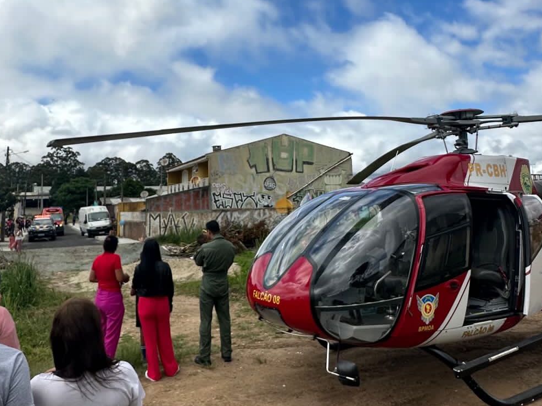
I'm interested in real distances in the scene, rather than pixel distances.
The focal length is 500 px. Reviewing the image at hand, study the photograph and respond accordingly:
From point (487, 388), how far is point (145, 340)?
13.0 ft

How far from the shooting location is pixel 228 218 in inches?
926

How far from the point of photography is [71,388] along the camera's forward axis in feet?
7.44

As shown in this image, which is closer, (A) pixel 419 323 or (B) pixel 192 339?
(A) pixel 419 323

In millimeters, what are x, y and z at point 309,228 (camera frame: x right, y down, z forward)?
(406, 270, 5251)

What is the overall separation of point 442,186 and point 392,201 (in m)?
0.79

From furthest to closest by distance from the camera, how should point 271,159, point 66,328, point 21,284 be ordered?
1. point 271,159
2. point 21,284
3. point 66,328

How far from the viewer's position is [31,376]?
19.3 feet

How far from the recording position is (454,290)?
16.3ft

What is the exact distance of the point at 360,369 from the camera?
622 centimetres

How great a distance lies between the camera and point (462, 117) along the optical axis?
6.21m

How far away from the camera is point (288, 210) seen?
23013mm

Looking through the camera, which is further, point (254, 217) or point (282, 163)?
point (282, 163)

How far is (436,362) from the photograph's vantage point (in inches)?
254

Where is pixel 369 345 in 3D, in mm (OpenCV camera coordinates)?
(947, 1372, 4773)

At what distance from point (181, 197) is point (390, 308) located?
25.2 m

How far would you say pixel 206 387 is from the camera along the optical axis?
5606mm

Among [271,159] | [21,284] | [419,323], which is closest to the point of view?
[419,323]

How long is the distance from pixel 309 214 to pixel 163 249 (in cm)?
1645

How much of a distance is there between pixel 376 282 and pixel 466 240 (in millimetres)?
1240

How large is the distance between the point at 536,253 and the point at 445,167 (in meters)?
1.47

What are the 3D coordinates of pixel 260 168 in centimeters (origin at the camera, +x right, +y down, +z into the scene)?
(-69, -215, 3107)

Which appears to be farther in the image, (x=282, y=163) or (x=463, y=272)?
(x=282, y=163)
